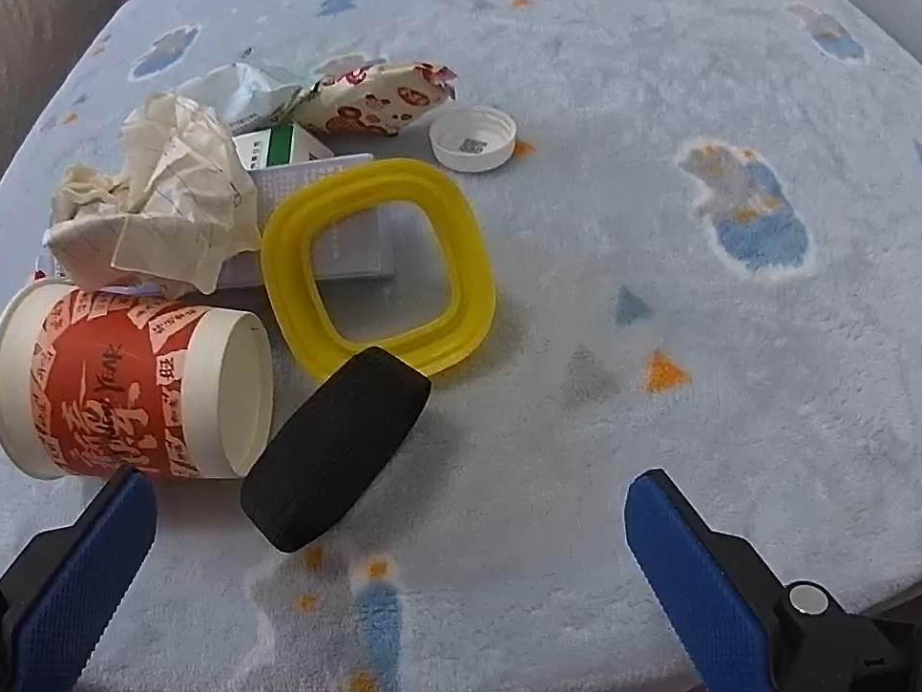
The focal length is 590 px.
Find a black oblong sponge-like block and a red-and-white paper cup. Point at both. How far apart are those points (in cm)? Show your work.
Black oblong sponge-like block: at (324, 455), depth ≈ 15.2 cm
Red-and-white paper cup: at (102, 383), depth ≈ 15.3 cm
Gap in the image plane ≈ 6.8 cm
Depth gap = 15.3 - 15.2 = 0.1 cm
Total distance = √(gap in the image plane² + depth gap²) = √(6.8² + 0.1²) = 6.8 cm
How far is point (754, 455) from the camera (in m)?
0.158
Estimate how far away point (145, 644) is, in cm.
15.7
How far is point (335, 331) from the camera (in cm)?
20.6
